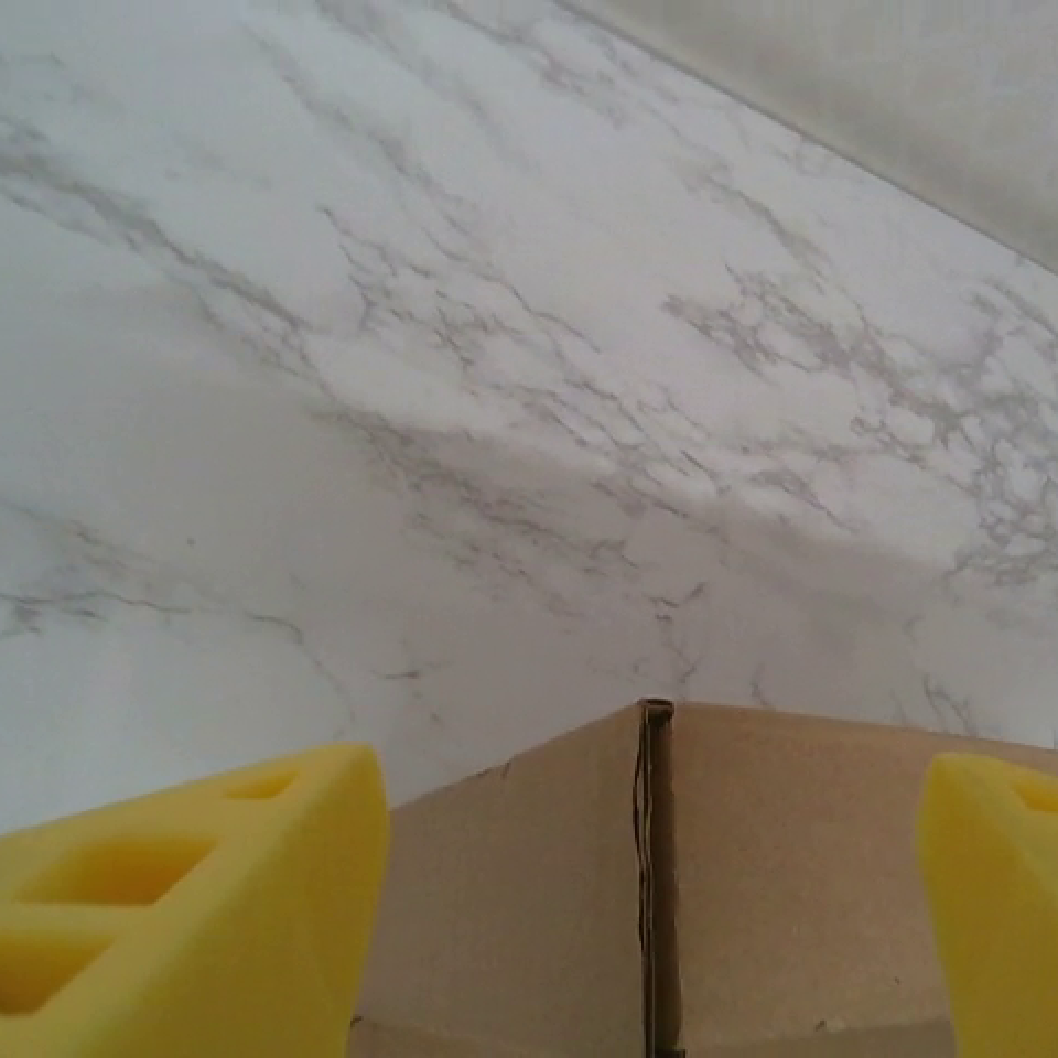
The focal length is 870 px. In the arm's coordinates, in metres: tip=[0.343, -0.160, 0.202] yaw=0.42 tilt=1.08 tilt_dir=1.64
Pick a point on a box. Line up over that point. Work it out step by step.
Box: at (827, 884)
Where the gripper would land: (295, 883)
Gap right in the image: about 0.050 m
Gap up in the image: about -0.006 m
Image right, in the arm's axes = (cos(yaw), sin(yaw)) = (cos(0.42), sin(0.42)) = (0.913, 0.408)
Image up, in the arm's axes = (-sin(yaw), cos(yaw)) = (-0.408, 0.913)
Move = gap right * image right + gap up * image up = 0.050 * (0.913, 0.408) + (-0.006) * (-0.408, 0.913) = (0.048, 0.015) m
Target = tip + move = (0.343, -0.160) + (0.048, 0.015) = (0.391, -0.145) m
Distance to move = sqrt(0.048^2 + 0.015^2) = 0.050 m
Lined up before the move (within 0.02 m)? 0.050 >= 0.02, so no
